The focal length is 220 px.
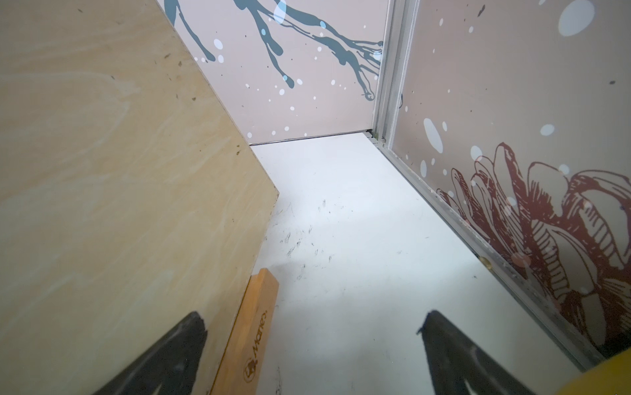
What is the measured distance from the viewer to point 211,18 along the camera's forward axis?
35.5 cm

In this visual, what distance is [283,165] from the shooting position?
0.380m

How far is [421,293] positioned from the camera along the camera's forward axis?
0.211 meters

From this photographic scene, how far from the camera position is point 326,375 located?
165 millimetres

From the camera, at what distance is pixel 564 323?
0.237 metres

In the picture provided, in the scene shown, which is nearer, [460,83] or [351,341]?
[351,341]

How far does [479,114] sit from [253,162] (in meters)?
0.282

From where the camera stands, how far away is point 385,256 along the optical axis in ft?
0.797

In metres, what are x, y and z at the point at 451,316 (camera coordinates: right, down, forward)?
(0.119, 0.097, 0.196)

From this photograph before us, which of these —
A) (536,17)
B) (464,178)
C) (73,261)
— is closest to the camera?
(73,261)

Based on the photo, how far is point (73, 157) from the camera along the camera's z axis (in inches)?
3.50

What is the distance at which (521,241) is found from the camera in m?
0.264

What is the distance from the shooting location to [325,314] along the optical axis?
0.198 meters

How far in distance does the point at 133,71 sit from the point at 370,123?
1.534 ft

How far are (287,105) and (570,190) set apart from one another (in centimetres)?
42.0

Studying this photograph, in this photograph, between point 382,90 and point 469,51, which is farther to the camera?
point 382,90

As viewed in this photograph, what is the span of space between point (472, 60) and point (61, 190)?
386 millimetres

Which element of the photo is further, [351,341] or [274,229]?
[274,229]

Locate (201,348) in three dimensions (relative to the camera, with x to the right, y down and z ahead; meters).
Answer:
(-0.048, 0.060, 0.095)

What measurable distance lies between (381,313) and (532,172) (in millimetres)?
211

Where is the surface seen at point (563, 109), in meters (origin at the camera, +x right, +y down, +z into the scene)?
(0.221, -0.073, 0.199)

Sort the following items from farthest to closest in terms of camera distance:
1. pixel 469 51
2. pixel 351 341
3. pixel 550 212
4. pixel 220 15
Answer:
pixel 220 15 → pixel 469 51 → pixel 550 212 → pixel 351 341

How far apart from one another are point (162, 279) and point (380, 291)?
7.00 inches
